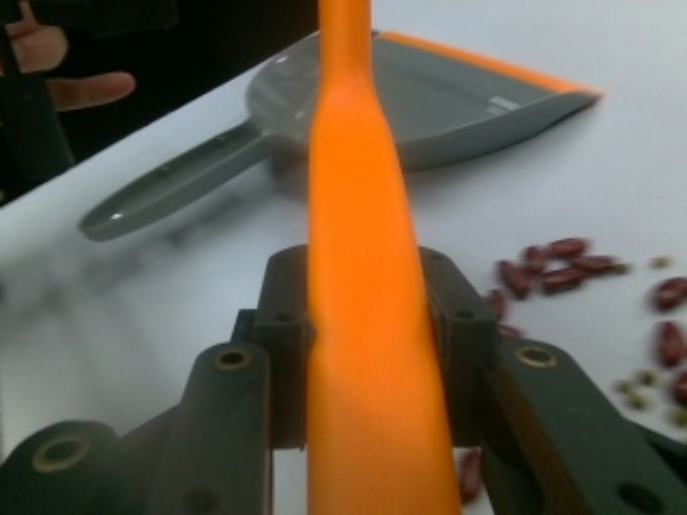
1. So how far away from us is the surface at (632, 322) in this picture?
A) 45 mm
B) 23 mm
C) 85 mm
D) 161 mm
D
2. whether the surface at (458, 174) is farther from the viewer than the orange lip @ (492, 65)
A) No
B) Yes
A
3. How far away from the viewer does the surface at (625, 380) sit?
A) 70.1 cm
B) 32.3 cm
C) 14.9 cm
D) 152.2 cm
C
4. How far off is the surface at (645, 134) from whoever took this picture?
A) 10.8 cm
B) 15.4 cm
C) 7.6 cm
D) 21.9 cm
D
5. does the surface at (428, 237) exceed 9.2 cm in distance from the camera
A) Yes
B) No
A
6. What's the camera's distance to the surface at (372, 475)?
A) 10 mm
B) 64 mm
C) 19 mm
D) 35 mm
B
